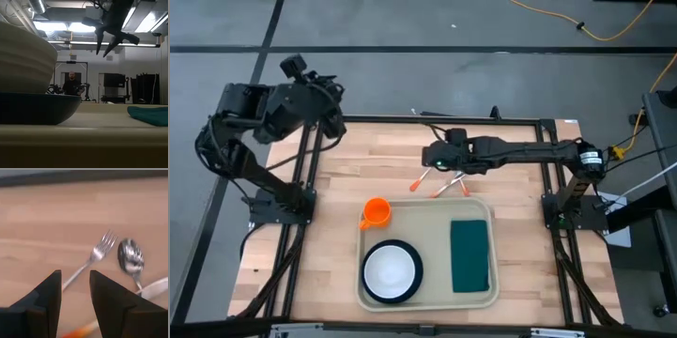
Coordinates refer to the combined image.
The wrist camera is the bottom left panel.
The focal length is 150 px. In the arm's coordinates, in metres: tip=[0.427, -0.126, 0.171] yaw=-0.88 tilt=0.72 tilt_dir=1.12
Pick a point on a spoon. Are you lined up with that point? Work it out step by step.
Spoon: at (129, 258)
Where the gripper would land if it went straight down: (103, 290)
Error right in the picture: about 0.048 m
Error up in the picture: about 0.051 m
Picture right, in the arm's axes = (cos(yaw), sin(yaw)) = (cos(-0.88), sin(-0.88)) = (0.637, -0.771)
Picture up, in the arm's axes = (-sin(yaw), cos(yaw)) = (0.771, 0.637)
Move = error right * picture right + error up * picture up = 0.048 * (0.637, -0.771) + 0.051 * (0.771, 0.637) = (0.070, -0.005) m
Target = tip + move = (0.427, -0.126) + (0.070, -0.005) = (0.497, -0.131) m
Length of the move = sqrt(0.070^2 + (-0.005)^2) = 0.070 m
Lined up (within 0.02 m)? 0.070 >= 0.02, so no
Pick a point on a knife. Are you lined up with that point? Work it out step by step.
Knife: at (160, 284)
Where the gripper would land if it went straight down: (103, 290)
Error right in the picture: about 0.090 m
Error up in the picture: about 0.007 m
Picture right, in the arm's axes = (cos(yaw), sin(yaw)) = (cos(-0.88), sin(-0.88)) = (0.637, -0.771)
Picture up, in the arm's axes = (-sin(yaw), cos(yaw)) = (0.771, 0.637)
Move = error right * picture right + error up * picture up = 0.090 * (0.637, -0.771) + 0.007 * (0.771, 0.637) = (0.063, -0.065) m
Target = tip + move = (0.427, -0.126) + (0.063, -0.065) = (0.490, -0.191) m
Length of the move = sqrt(0.063^2 + (-0.065)^2) = 0.091 m
Lined up (within 0.02 m)? 0.091 >= 0.02, so no
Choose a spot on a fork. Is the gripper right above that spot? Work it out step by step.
Fork: at (93, 258)
Where the gripper would land if it went straight down: (103, 290)
Error right in the picture: about -0.013 m
Error up in the picture: about 0.058 m
Picture right, in the arm's axes = (cos(yaw), sin(yaw)) = (cos(-0.88), sin(-0.88)) = (0.637, -0.771)
Picture up, in the arm's axes = (-sin(yaw), cos(yaw)) = (0.771, 0.637)
Move = error right * picture right + error up * picture up = -0.013 * (0.637, -0.771) + 0.058 * (0.771, 0.637) = (0.036, 0.047) m
Target = tip + move = (0.427, -0.126) + (0.036, 0.047) = (0.463, -0.079) m
Length of the move = sqrt(0.036^2 + 0.047^2) = 0.059 m
Lined up (within 0.02 m)? 0.059 >= 0.02, so no
